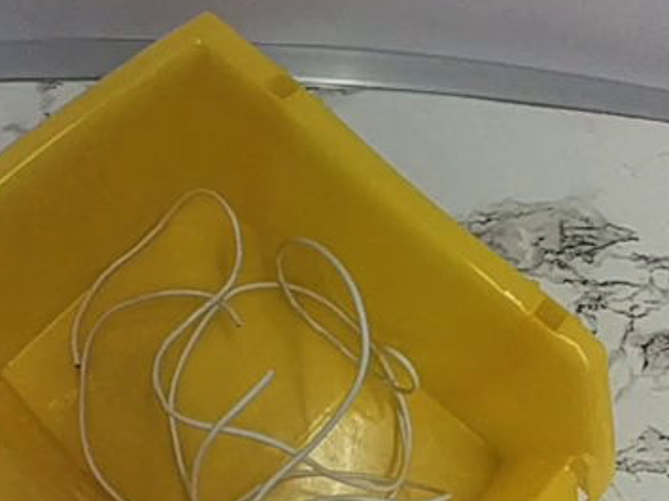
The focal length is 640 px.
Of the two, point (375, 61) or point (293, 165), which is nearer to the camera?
point (293, 165)

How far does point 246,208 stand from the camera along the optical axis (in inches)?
8.28

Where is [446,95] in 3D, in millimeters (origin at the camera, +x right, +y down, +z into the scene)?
(48, -68, 270)

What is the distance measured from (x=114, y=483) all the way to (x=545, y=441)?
133 millimetres

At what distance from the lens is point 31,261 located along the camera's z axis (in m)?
0.169

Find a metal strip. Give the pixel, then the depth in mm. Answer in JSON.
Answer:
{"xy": [579, 89], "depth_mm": 285}

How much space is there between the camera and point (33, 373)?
19.2cm

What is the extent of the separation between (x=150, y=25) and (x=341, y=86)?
0.295 ft

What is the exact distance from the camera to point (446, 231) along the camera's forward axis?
5.91 inches

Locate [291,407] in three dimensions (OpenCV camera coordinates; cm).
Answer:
(-1.4, 5.0, 20.2)

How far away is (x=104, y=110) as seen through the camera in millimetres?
153

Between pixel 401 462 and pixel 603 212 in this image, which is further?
pixel 603 212

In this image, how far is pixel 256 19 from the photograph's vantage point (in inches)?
10.44

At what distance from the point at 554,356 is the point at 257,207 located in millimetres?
104

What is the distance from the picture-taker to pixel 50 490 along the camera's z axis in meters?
0.116

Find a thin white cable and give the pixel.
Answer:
[248,403]

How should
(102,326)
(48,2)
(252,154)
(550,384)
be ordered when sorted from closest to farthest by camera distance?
(550,384), (252,154), (102,326), (48,2)

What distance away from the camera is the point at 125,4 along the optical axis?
0.251m

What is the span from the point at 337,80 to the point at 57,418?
17.2 centimetres
